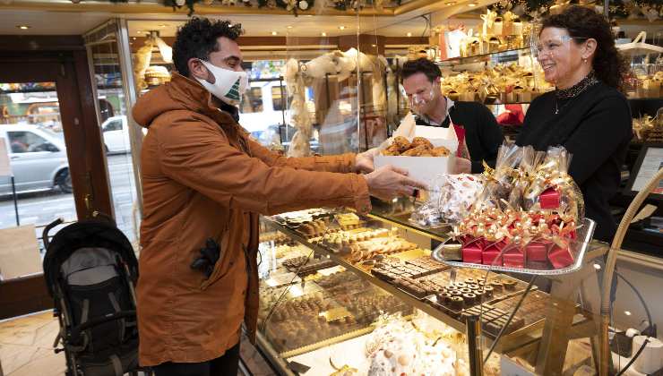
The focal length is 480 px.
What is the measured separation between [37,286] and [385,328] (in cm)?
470

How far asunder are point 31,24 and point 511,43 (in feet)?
14.1

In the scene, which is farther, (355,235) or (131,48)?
(131,48)

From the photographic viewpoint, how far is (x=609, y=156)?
1.70 meters

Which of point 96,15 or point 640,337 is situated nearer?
point 640,337

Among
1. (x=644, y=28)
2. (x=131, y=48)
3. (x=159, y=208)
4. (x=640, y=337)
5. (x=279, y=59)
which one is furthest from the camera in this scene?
(x=279, y=59)

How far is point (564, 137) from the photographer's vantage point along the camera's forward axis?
1.78 meters

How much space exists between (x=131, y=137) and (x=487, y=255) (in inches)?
171

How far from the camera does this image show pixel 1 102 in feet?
16.9

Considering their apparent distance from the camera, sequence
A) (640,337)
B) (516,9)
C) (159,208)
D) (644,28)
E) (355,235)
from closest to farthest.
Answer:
(640,337), (159,208), (355,235), (644,28), (516,9)

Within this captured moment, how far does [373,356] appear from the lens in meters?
2.02

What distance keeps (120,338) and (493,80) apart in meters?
3.32

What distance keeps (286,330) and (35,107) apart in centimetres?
421

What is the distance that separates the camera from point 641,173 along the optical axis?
2.88 m

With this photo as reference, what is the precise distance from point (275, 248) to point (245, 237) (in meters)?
1.43

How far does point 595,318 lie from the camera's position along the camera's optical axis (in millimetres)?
1267

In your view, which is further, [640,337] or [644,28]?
[644,28]

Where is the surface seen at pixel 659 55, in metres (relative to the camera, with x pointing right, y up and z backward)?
(2.05, 0.83, -2.97)

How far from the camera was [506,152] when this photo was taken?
1.50 metres

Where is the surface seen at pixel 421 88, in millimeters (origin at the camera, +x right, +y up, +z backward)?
(576, 639, -3043)

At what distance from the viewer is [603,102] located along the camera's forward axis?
170 centimetres

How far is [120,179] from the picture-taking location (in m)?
5.34

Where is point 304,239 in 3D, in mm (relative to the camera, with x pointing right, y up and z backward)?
(-153, -289, -2674)
